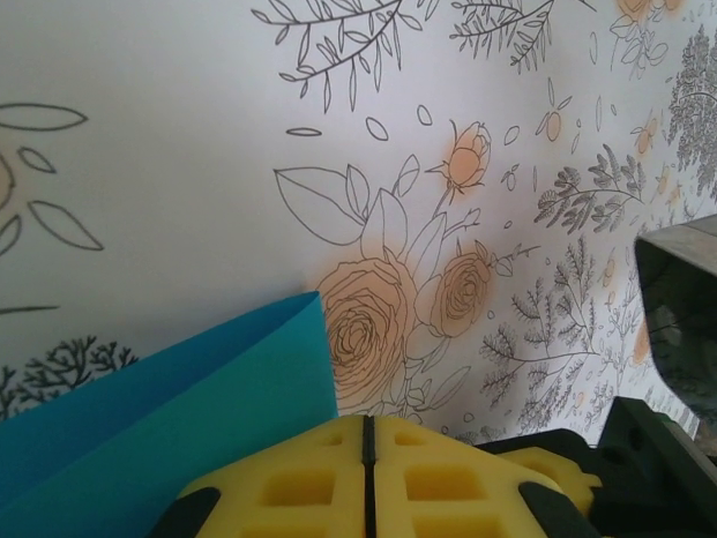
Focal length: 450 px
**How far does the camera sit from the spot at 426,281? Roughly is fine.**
~12 centimeters

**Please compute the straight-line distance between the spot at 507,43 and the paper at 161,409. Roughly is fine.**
~12 centimeters

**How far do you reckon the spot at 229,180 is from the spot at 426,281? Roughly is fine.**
~6 centimeters

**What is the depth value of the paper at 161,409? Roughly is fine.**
~6 centimeters

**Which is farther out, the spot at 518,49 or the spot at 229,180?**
The spot at 518,49

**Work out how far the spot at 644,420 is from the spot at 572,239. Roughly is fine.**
~7 centimeters

